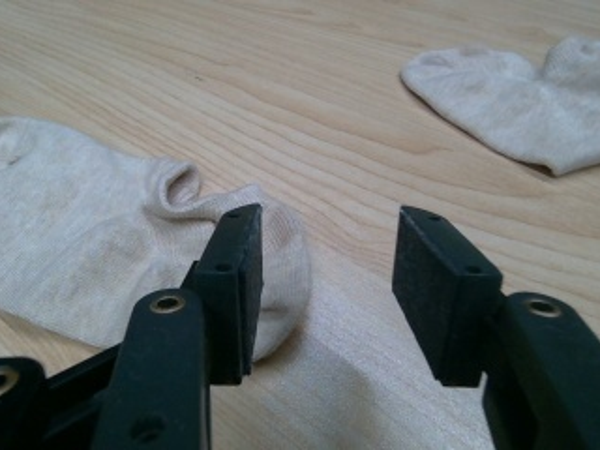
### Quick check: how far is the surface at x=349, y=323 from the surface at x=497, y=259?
approximately 6.4 cm

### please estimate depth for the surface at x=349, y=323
approximately 13.3 cm

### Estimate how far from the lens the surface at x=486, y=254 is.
approximately 15.5 cm

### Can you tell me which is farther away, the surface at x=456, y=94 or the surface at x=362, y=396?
the surface at x=456, y=94

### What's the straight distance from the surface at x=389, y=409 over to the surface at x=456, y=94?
approximately 17.3 cm

